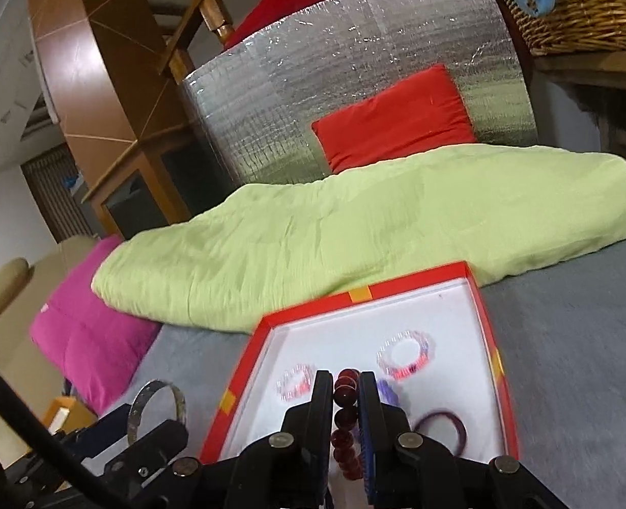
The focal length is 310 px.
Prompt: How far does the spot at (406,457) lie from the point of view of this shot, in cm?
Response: Close to 6.5 cm.

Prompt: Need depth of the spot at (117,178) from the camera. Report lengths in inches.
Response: Approximately 35.3 in.

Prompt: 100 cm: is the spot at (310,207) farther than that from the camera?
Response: no

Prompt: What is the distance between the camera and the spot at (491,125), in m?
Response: Around 0.709 m.

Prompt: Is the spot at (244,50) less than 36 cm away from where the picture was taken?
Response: no

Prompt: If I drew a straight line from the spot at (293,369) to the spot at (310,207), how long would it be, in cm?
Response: approx 30.7 cm

